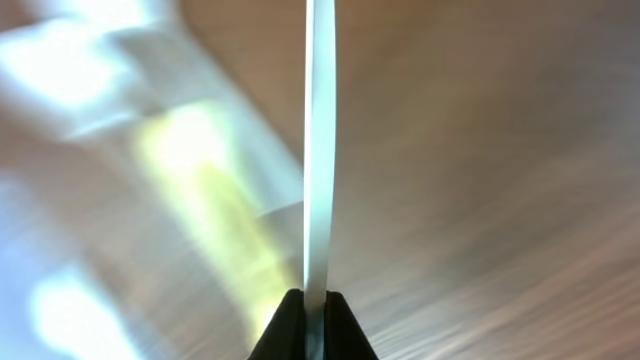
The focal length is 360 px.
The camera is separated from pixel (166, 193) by 8 inches.
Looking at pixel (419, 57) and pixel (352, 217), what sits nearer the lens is pixel (419, 57).
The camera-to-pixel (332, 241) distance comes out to 7 inches.
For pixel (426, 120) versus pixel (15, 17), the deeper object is pixel (15, 17).
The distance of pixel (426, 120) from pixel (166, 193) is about 5 inches.
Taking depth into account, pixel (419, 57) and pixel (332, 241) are 4 inches apart.
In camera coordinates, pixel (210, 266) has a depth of 8 inches.
